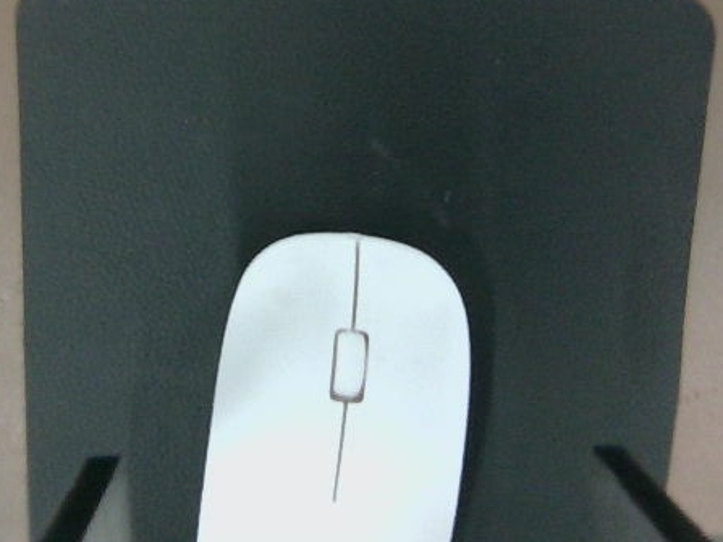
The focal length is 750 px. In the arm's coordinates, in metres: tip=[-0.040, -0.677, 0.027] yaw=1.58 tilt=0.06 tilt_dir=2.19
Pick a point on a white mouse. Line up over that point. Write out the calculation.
White mouse: pixel (335, 461)
Where the gripper would land: (346, 455)
Gap right in the image ≈ -0.003 m
Gap up in the image ≈ -0.001 m
Image right, in the arm's axes = (cos(yaw), sin(yaw)) = (cos(1.58), sin(1.58)) = (-0.009, 1.000)
Image up, in the arm's axes = (-sin(yaw), cos(yaw)) = (-1.000, -0.009)
Move = gap right × image right + gap up × image up = -0.003 × (-0.009, 1.000) + (-0.001) × (-1.000, -0.009) = (0.001, -0.003) m
Goal = tip + move = (-0.040, -0.677) + (0.001, -0.003) = (-0.039, -0.680) m
Length of the move = √(0.001² + (-0.003)²) = 0.003 m
Lined up already (within 0.02 m)? 0.003 < 0.02, so yes
